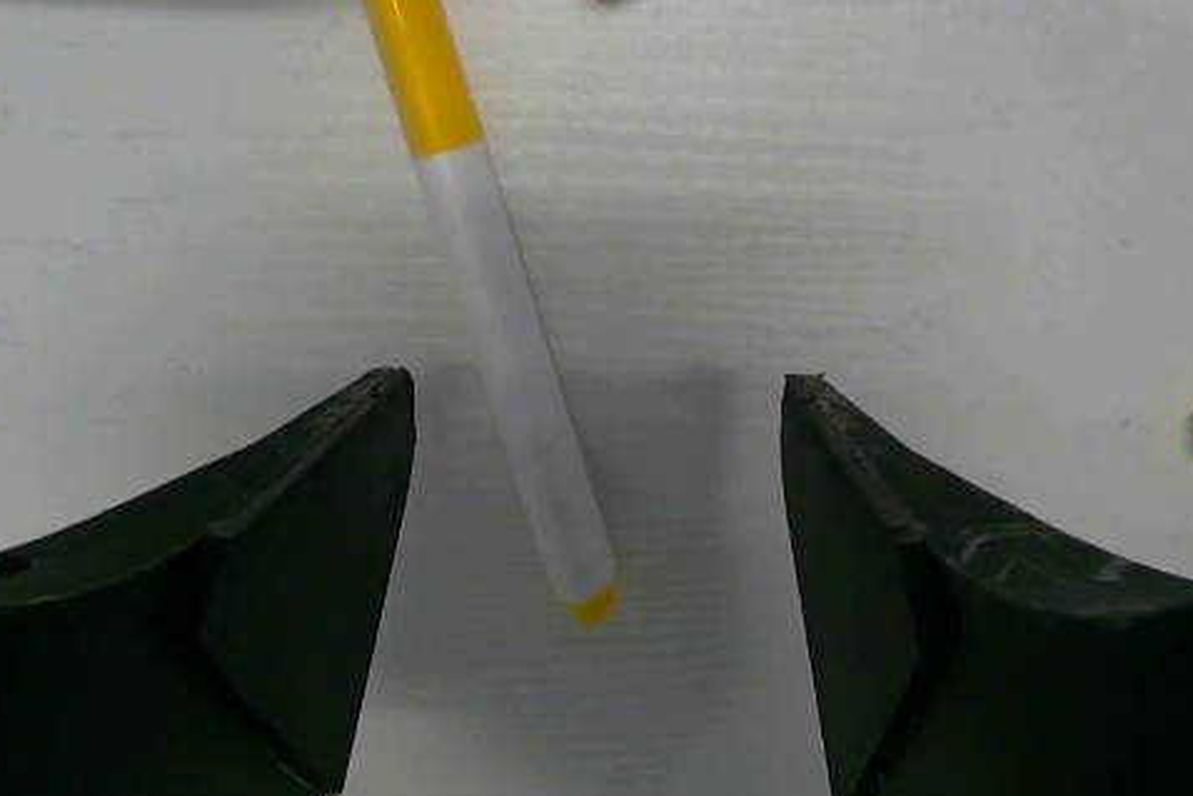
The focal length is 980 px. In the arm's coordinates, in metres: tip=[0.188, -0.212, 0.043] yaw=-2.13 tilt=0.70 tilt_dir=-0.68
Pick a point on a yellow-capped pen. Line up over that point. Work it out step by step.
Yellow-capped pen: at (485, 263)
Spot straight below the gripper: (583, 341)
Offset right in the picture ≈ -0.018 m
Offset up in the picture ≈ 0.016 m
Picture right, in the arm's axes = (cos(yaw), sin(yaw)) = (cos(-2.13), sin(-2.13)) = (-0.531, -0.848)
Picture up, in the arm's axes = (-sin(yaw), cos(yaw)) = (0.848, -0.531)
Move = offset right · picture right + offset up · picture up = -0.018 · (-0.531, -0.848) + 0.016 · (0.848, -0.531) = (0.023, 0.007) m
Target = tip + move = (0.188, -0.212) + (0.023, 0.007) = (0.211, -0.205) m
Length of the move = √(0.023² + 0.007²) = 0.024 m
Lined up before moving (within 0.02 m)? 0.024 ≥ 0.02, so no
